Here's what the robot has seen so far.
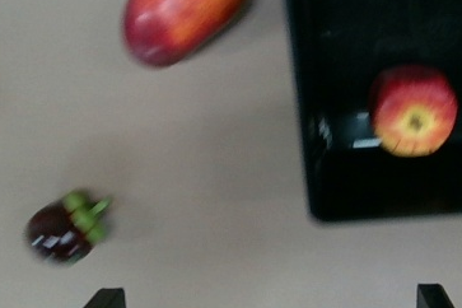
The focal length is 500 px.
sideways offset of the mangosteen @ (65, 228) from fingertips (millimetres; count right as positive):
-209
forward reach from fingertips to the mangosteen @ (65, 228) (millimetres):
277
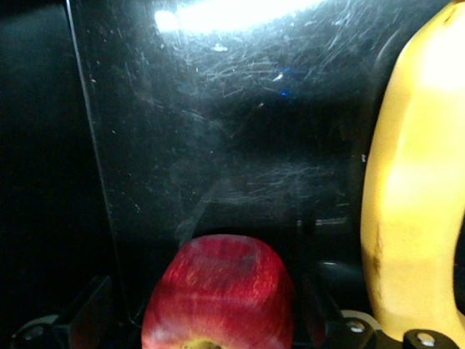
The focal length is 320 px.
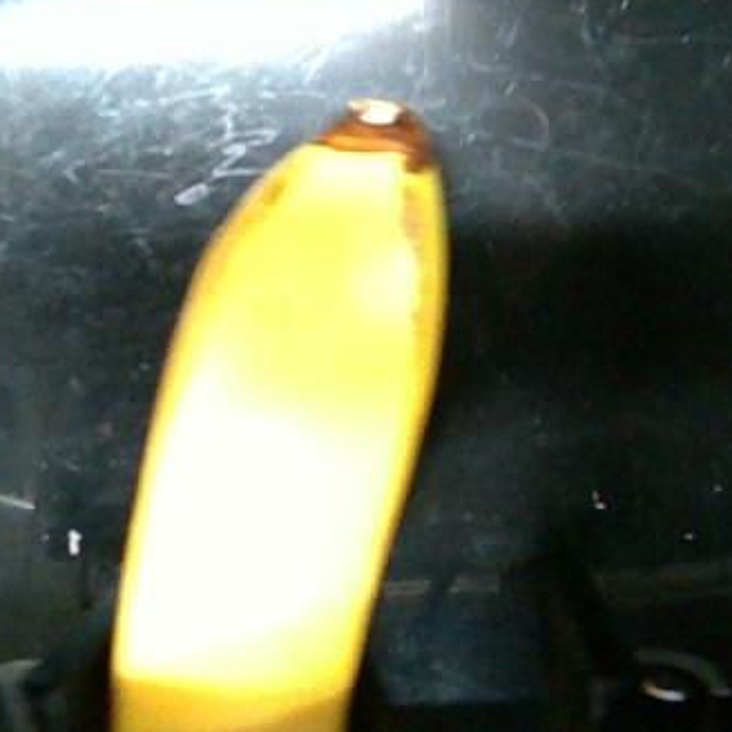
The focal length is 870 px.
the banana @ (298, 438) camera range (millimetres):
107
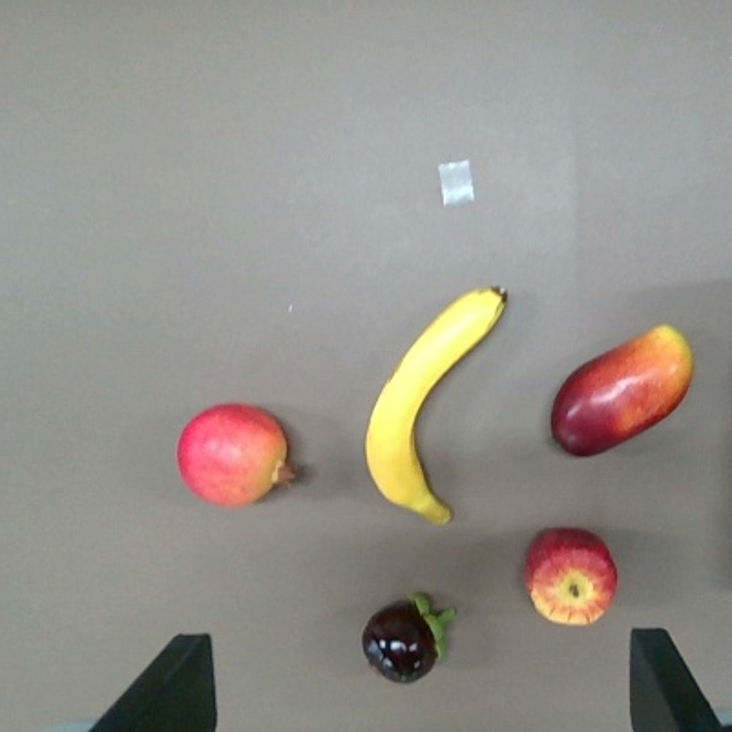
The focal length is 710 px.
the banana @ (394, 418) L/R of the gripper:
left
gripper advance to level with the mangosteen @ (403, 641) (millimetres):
358
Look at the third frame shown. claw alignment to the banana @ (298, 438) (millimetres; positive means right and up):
[-4, +46]
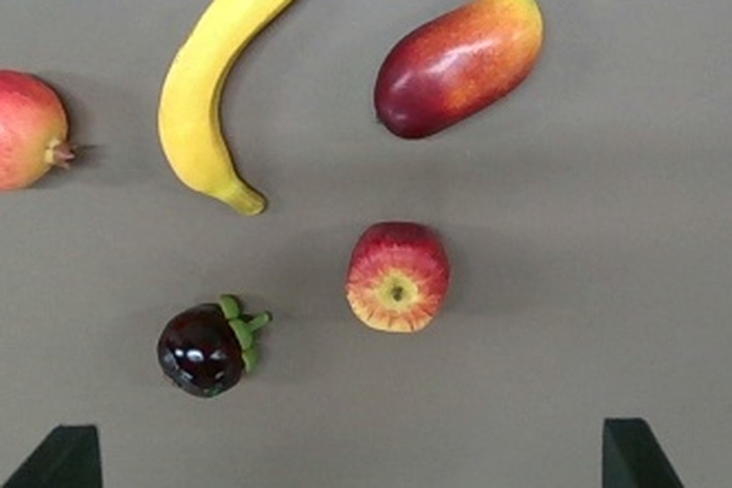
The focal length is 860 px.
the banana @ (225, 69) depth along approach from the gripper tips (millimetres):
392
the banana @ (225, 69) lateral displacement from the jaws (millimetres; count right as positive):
-110
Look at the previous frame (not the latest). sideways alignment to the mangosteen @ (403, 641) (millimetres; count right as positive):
-41
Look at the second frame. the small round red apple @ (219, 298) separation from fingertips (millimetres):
42
